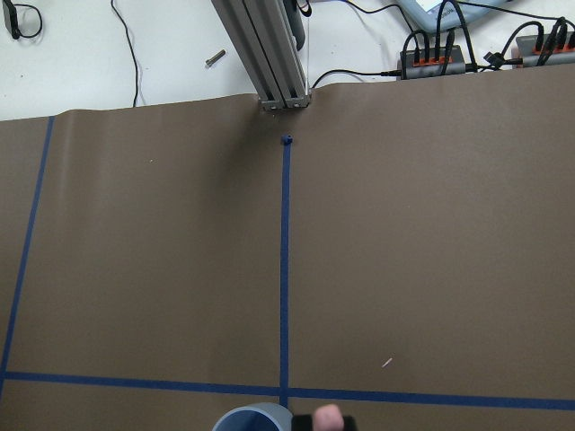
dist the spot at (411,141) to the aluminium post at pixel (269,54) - 0.21 meters
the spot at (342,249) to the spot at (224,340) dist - 0.19 meters
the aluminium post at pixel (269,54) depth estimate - 0.47 meters
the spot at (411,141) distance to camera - 0.54 meters
